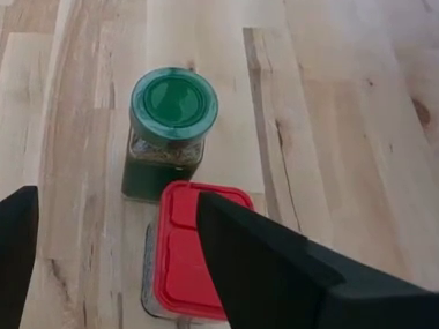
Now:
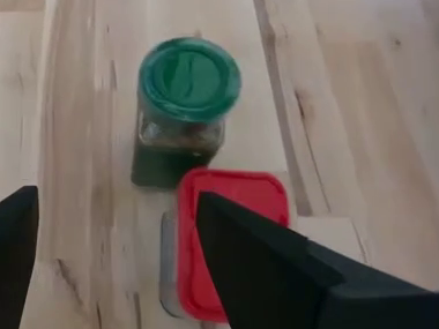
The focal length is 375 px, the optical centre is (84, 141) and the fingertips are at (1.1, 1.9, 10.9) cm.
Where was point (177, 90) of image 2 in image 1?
[165, 111]
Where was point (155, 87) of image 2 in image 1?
[145, 107]
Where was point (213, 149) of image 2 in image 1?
[193, 165]
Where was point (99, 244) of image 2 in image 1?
[90, 246]
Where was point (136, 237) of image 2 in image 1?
[123, 241]
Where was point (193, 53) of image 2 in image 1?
[180, 81]
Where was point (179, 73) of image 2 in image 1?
[167, 96]
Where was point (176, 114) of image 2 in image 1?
[162, 132]
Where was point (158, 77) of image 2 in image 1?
[149, 99]
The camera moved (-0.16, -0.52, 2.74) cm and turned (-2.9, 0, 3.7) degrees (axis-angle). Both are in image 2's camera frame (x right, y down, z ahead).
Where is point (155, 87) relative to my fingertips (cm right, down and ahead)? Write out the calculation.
Same point in image 1: (145, 107)
Lens distortion: small
With the camera's turn undone = (145, 107) rotated by (2.9, 0, -3.7) degrees = (142, 84)
Shift in x = 142 − 155 = -13 px
Pixels from centre = 142 − 84 = 58 px
Depth = (focal length × move right − pixels from centre × move ahead) / shift = (375 × (-0.16) − 58 × 2.74) / (-13) = (-60 − 158.92) / (-13) = -218.92 / (-13) = 16.8 cm
Right of the camera = (x − centre x) × depth / focal length = (155 − 84) × 16.8 / 375 = 3.2 cm
Down from the camera = (y − centre y) × depth / focal length = (87 − 141) × 16.8 / 375 = -2.4 cm
From the fingertips = (right, down, depth) − fingertips = (3.2, -2.4, 16.8) − (1.1, 1.9, 10.9) = (2.1, -4.3, 5.9) cm
If I closed now, would that point be between the fingertips? no
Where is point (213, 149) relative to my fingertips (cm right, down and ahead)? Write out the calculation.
Same point in image 1: (193, 165)
Lens distortion: small
With the camera's turn undone = (193, 165) rotated by (2.9, 0, -3.7) degrees = (194, 139)
Shift in x = 194 − 213 = -19 px
Pixels from centre = 194 − 84 = 110 px
Depth = (focal length × move right − pixels from centre × move ahead) / shift = (375 × (-0.16) − 110 × 2.74) / (-19) = (-60 − 301.4) / (-19) = -361.4 / (-19) = 19.0 cm
Right of the camera = (x − centre x) × depth / focal length = (213 − 84) × 19.0 / 375 = 6.5 cm
Down from the camera = (y − centre y) × depth / focal length = (149 − 141) × 19.0 / 375 = 0.4 cm
From the fingertips = (right, down, depth) − fingertips = (6.5, 0.4, 19.0) − (1.1, 1.9, 10.9) = (5.4, -1.5, 8.1) cm
If I closed now, would that point be between the fingertips? no
